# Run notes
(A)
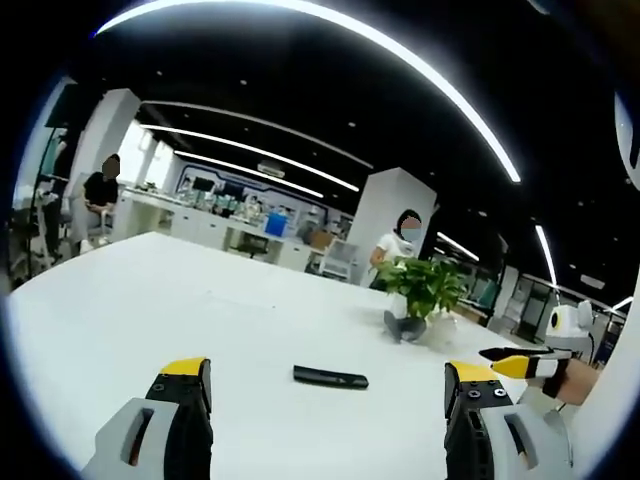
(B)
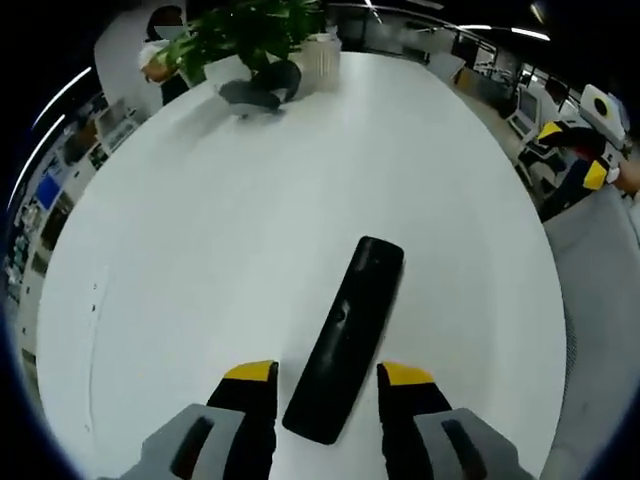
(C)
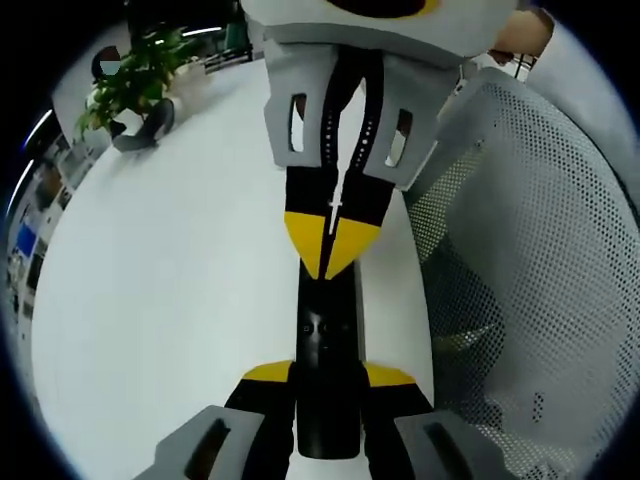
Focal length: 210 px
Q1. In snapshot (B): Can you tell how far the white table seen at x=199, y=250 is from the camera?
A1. About 0.168 m.

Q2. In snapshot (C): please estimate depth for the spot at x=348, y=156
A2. About 0.217 m.

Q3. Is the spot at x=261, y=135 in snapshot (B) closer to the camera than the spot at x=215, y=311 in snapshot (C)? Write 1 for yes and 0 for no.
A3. 0

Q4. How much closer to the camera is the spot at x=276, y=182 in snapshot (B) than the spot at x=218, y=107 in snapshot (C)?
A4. 0.136 m.

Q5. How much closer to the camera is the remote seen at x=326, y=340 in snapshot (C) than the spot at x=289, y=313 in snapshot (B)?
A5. 0.037 m.

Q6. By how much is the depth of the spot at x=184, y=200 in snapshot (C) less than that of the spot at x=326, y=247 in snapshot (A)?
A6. 2.955 m.

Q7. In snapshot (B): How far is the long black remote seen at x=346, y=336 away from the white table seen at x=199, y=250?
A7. About 0.149 m.

